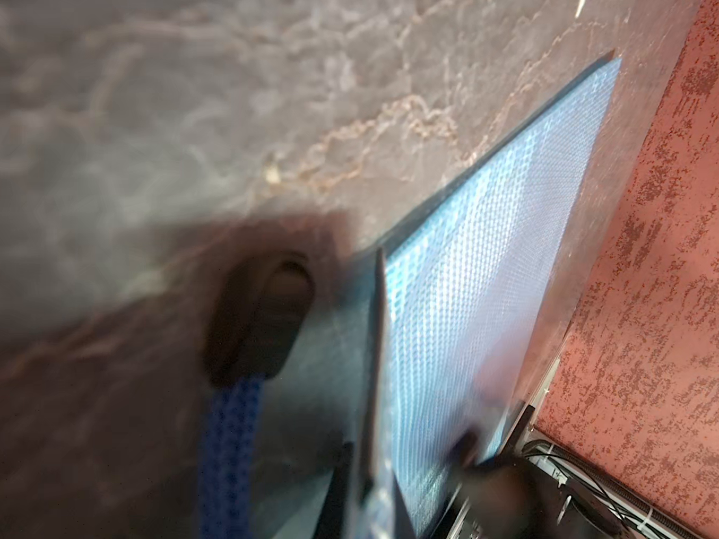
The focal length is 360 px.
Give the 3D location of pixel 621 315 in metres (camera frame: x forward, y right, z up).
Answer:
(0.597, 0.441, -0.073)

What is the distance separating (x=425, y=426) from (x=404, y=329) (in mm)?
73

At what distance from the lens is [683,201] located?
1.607ft

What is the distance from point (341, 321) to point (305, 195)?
0.028 m

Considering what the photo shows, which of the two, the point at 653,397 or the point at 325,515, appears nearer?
the point at 325,515

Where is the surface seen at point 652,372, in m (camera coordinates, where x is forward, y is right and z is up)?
(0.597, 0.492, -0.162)

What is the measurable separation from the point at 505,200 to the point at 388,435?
3.25 inches

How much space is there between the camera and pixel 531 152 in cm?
11.9

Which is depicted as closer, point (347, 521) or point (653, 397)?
point (347, 521)

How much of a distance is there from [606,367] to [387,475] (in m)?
0.738

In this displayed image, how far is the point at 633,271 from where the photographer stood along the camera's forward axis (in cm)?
56.1

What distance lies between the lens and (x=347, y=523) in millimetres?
65

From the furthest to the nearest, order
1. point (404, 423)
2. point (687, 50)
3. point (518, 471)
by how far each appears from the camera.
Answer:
point (687, 50) → point (518, 471) → point (404, 423)

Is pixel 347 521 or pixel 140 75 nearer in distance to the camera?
pixel 140 75

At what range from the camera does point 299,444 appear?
0.254ft

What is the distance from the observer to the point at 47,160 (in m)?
0.030

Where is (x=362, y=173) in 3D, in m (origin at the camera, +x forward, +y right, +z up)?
(0.060, 0.000, 0.015)

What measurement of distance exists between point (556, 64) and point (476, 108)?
0.176ft

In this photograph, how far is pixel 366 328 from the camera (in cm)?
8.0

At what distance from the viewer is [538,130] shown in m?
0.117

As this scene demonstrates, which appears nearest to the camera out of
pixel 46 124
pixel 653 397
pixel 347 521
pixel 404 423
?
pixel 46 124

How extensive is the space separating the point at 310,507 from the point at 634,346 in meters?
0.700

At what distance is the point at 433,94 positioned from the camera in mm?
67
